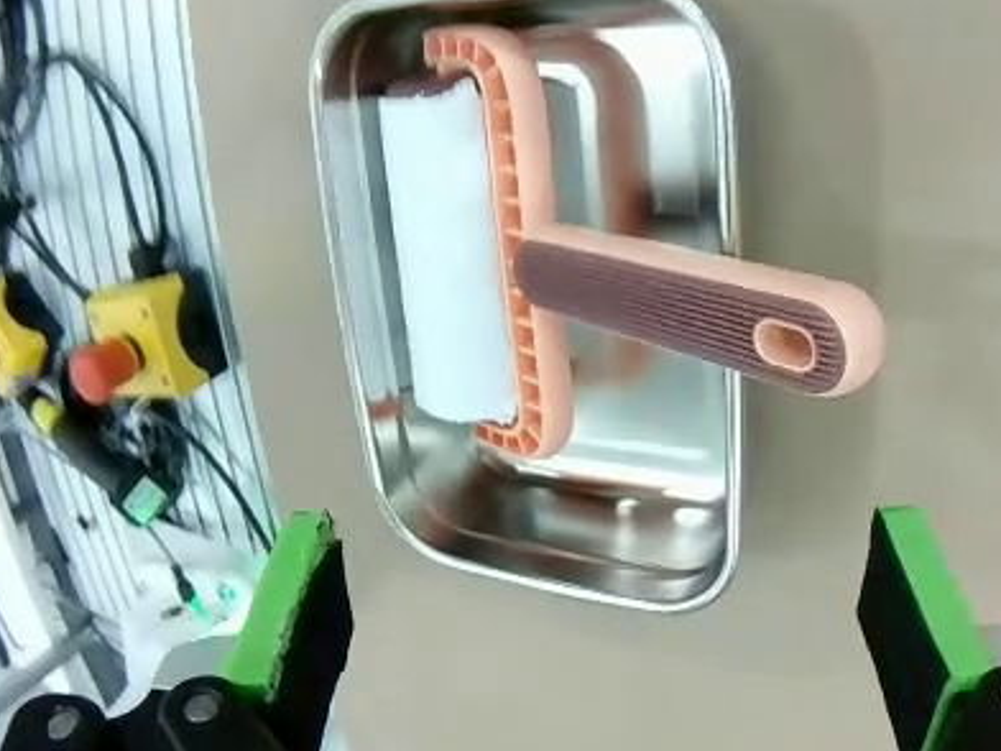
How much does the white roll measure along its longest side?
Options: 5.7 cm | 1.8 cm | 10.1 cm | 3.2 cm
10.1 cm
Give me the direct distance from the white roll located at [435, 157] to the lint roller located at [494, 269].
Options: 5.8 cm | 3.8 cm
3.8 cm
